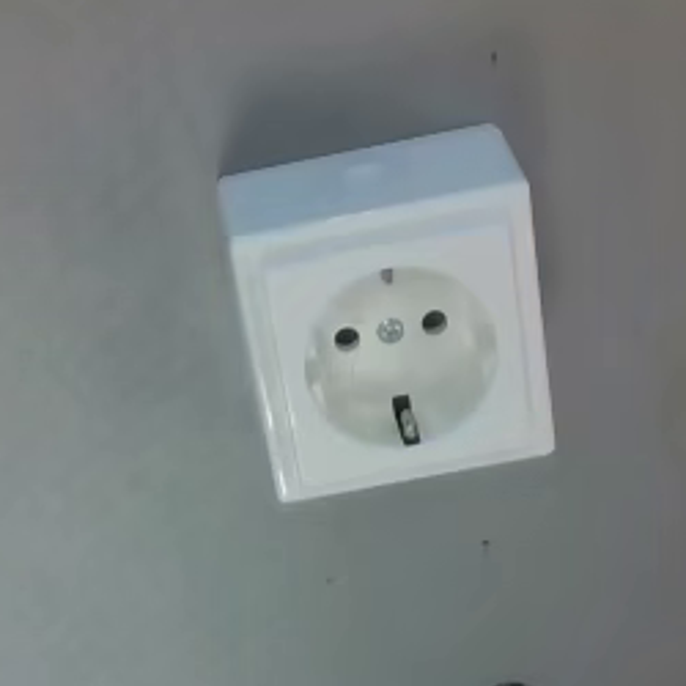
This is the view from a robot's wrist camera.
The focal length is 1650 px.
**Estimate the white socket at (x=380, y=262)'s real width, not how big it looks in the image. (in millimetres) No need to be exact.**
To fit around the white socket at (x=380, y=262), the fingers should spread 60mm.

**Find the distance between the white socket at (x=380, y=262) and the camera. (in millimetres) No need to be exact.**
The white socket at (x=380, y=262) lies at roughly 333mm from the camera.

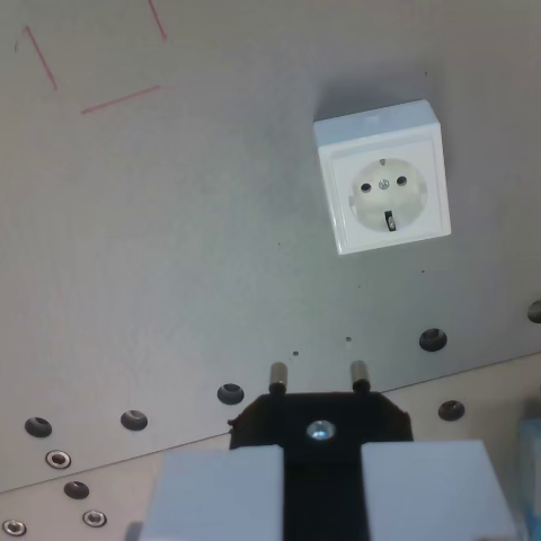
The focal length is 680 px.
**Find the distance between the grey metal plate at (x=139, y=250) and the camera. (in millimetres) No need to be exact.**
The grey metal plate at (x=139, y=250) lies at roughly 411mm from the camera.

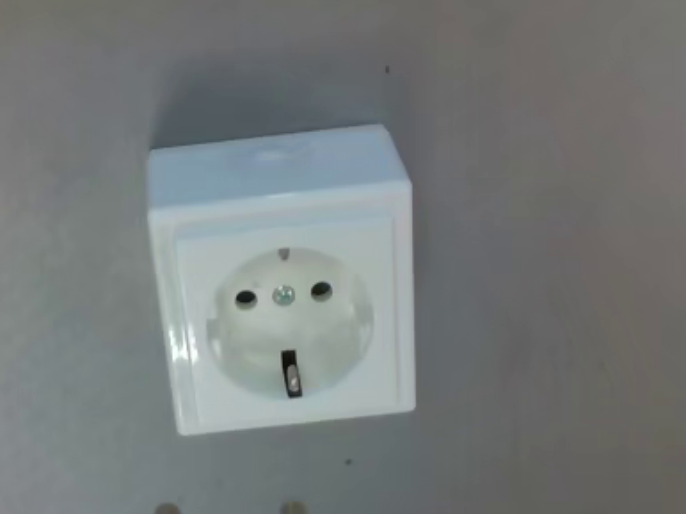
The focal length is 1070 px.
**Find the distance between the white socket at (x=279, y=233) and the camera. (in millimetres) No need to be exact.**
The white socket at (x=279, y=233) lies at roughly 246mm from the camera.

